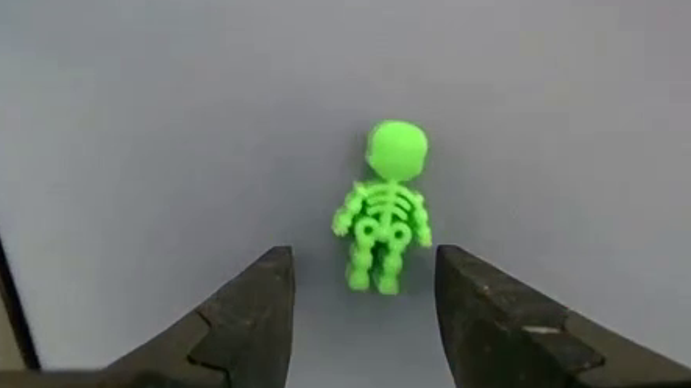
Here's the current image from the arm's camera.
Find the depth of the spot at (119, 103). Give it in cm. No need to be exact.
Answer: The spot at (119, 103) has a depth from the camera of 10 cm.
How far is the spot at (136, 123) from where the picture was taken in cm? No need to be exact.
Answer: The spot at (136, 123) appears at a camera distance of 10 cm.
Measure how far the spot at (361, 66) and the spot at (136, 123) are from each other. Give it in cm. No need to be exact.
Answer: The distance separating the spot at (361, 66) and the spot at (136, 123) is roughly 5 cm.
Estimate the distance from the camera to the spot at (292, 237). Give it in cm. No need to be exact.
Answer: The picture puts the spot at (292, 237) at a depth of 11 cm.
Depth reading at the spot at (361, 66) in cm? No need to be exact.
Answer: The spot at (361, 66) sits 11 cm from the camera.
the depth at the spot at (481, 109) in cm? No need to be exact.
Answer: The distance from the camera to the spot at (481, 109) comes out to 11 cm.
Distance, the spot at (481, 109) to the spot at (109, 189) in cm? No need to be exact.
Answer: The distance from the spot at (481, 109) to the spot at (109, 189) is 8 cm.
